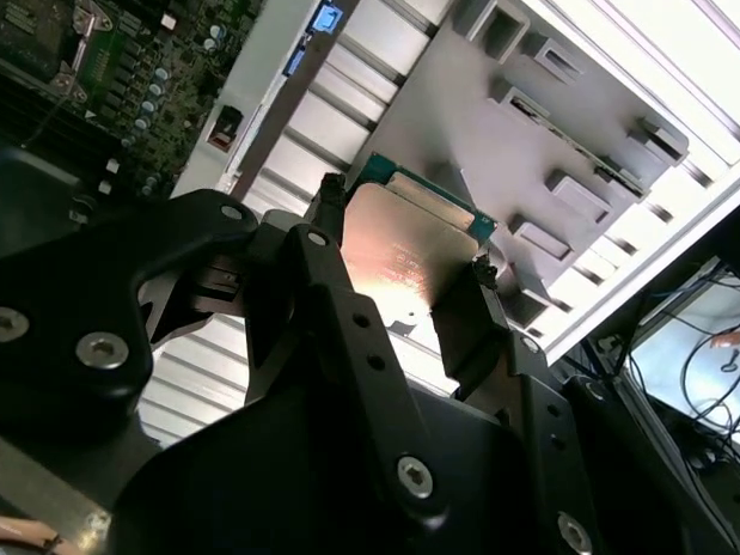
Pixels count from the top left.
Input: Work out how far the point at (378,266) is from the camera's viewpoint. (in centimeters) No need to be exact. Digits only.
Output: 15
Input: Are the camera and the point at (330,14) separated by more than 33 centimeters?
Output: No.
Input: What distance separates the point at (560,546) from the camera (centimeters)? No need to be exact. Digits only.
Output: 6
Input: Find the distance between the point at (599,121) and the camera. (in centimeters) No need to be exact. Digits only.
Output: 36
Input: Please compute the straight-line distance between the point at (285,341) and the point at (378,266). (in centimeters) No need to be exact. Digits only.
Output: 6
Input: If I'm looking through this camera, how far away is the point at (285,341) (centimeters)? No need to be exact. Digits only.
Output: 9
